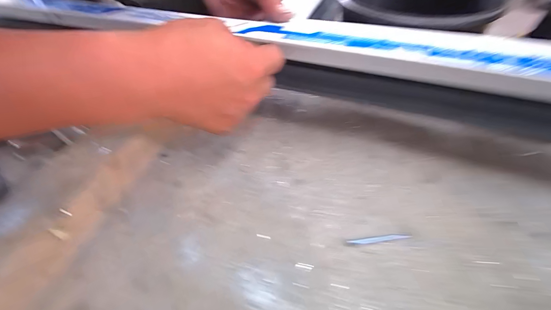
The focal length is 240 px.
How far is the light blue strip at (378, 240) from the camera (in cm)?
20.7
